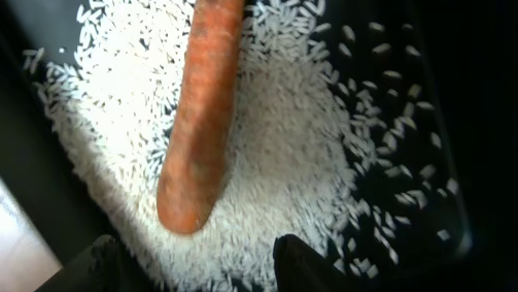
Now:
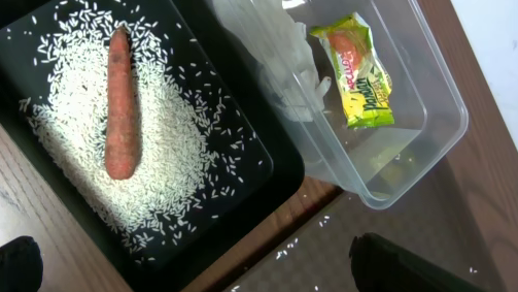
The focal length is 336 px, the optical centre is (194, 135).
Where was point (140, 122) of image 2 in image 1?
[239, 128]
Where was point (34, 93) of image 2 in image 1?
[51, 41]
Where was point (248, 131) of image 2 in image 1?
[442, 176]
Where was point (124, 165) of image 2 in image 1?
[187, 217]
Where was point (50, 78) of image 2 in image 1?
[83, 16]
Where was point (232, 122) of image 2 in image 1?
[416, 155]
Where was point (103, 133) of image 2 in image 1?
[166, 136]
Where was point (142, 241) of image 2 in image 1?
out of view
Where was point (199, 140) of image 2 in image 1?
[340, 177]
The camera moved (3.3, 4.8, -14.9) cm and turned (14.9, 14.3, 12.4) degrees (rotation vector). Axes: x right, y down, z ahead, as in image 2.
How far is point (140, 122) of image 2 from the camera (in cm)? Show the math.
Same point in image 1: (239, 128)
Lens distortion: small
Corrected for the turn = (239, 128) rotated by (-14.9, -14.3, -12.4) degrees = (162, 216)
Parallax in y = 216 - 122 = 94 px
Pixels from centre = 216 - 135 = 81 px
Depth = (focal length × move down - pixels from centre × move ahead) / parallax = (336 × 4.8 - 81 × (-14.9)) / 94 = (1612.8 - (-1206.9)) / 94 = 2819.7 / 94 = 30.0 cm
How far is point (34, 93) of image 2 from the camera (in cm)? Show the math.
Same point in image 1: (51, 41)
Lens distortion: small
Corrected for the turn = (51, 41) rotated by (-14.9, -14.3, -12.4) degrees = (-66, 170)
Parallax in x = -66 - 34 = -100 px
Pixels from centre = -66 - 194 = -260 px
Depth = (focal length × move right - pixels from centre × move ahead) / parallax = (336 × 3.3 - (-260) × (-14.9)) / (-100) = (1108.8 - 3874) / (-100) = -2765.2 / (-100) = 27.7 cm
